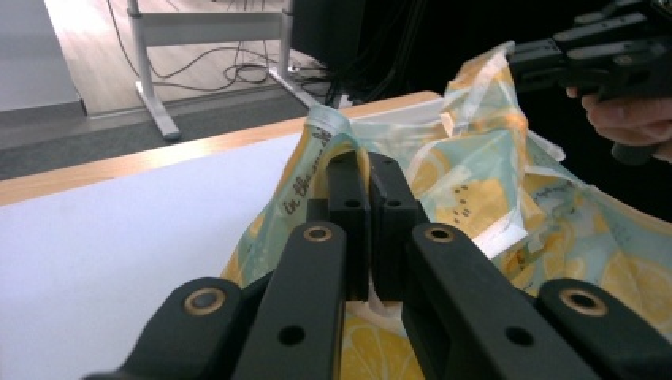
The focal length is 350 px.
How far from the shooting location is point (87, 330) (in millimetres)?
259

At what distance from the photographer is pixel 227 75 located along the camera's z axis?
201.7 centimetres

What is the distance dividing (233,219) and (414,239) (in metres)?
0.320

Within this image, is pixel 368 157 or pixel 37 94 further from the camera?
pixel 37 94

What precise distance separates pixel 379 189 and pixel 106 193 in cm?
37.1

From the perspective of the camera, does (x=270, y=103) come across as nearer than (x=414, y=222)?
No

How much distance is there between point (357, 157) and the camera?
0.105 m

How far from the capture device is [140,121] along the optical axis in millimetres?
1517

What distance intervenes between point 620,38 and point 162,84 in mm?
1977

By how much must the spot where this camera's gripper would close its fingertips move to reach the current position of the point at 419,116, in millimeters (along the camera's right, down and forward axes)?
(133, -129, 479)

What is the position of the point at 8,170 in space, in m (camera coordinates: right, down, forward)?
(-1.120, -0.069, 1.169)

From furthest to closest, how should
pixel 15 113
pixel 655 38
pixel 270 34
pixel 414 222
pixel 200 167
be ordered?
pixel 270 34 > pixel 15 113 > pixel 200 167 > pixel 655 38 > pixel 414 222

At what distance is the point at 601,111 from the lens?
0.210 m

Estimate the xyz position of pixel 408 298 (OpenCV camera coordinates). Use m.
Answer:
(0.017, 0.025, 0.080)

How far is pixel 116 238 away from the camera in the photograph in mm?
323

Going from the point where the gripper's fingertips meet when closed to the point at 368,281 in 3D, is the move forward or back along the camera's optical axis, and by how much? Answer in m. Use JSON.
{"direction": "back", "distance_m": 0.023}

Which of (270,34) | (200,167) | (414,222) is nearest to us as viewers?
(414,222)

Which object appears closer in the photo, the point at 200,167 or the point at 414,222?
the point at 414,222

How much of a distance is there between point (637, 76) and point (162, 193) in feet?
1.333

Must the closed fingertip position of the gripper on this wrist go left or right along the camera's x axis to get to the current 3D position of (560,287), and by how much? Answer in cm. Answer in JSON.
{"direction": "right", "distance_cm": 3.0}

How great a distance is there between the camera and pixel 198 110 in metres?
1.675

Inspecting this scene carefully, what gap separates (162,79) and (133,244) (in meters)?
1.796

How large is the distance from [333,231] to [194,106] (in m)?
1.808

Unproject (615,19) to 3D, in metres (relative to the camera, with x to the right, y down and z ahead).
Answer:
(0.164, -0.100, 0.200)

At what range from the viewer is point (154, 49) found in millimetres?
2067

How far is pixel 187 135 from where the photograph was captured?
1.508m

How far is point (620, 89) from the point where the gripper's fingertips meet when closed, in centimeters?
17.5
